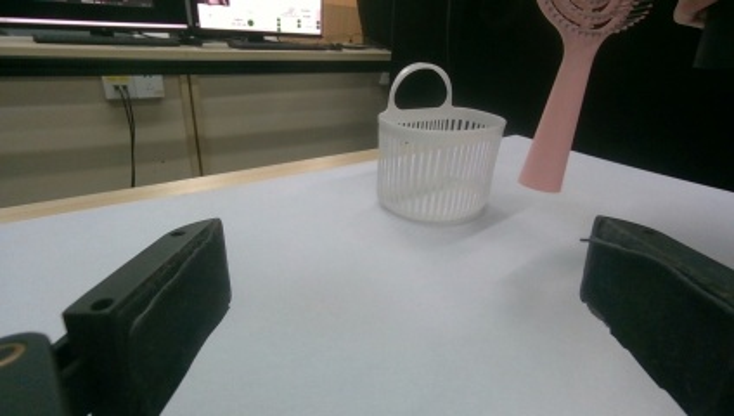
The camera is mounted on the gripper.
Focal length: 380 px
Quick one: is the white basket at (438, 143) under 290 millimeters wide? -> Yes
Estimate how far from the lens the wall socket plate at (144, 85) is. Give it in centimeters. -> About 123.0 centimeters from the camera.
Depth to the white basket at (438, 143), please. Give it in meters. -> 0.327 meters, roughly.
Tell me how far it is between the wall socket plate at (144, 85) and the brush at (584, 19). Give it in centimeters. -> Looks like 134.9 centimeters.
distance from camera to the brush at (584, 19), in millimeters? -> Roughly 244 millimeters from the viewpoint.
